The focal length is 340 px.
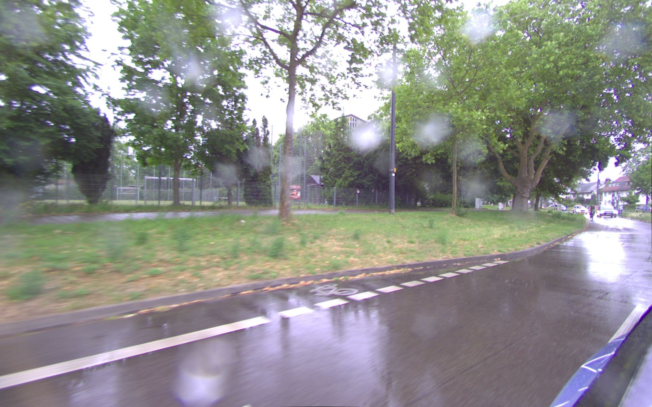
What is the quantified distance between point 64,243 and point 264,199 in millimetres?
13638

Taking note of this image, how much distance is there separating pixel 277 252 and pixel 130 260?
9.21ft

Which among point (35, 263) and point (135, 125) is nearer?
point (35, 263)

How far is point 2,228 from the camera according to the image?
7.68m

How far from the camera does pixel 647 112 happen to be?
20243 mm

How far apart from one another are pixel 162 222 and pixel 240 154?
9.46m

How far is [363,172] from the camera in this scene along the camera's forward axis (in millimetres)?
25877

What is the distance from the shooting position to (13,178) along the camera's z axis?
12.6 metres

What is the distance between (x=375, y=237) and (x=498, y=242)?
4.56m

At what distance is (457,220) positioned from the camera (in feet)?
56.3

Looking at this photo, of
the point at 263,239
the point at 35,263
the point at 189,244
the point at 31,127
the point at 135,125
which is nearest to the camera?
the point at 35,263

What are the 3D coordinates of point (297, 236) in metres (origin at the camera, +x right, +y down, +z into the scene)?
(-0.64, 0.98, 9.20)

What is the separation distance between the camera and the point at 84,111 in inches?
523

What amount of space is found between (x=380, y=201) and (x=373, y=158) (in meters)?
4.27

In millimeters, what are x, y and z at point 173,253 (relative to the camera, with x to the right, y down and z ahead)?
(-2934, 1034, 6679)

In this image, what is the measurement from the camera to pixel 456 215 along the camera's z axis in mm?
19213

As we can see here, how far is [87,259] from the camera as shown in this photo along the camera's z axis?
5.82m

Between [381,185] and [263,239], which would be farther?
[381,185]

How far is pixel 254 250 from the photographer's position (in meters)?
7.47

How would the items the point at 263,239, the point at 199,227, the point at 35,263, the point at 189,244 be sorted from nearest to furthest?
the point at 35,263 < the point at 189,244 < the point at 263,239 < the point at 199,227

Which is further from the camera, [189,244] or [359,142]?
[359,142]

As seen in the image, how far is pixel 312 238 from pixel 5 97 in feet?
37.3

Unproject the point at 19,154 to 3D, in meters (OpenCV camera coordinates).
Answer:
(-10.64, -1.55, 11.89)
